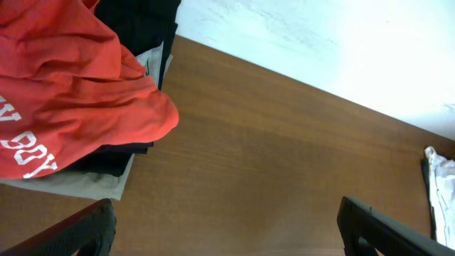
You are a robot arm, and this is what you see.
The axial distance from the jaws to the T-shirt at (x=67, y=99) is 186 mm.
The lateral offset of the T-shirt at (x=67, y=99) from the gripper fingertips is 189 mm to the left.
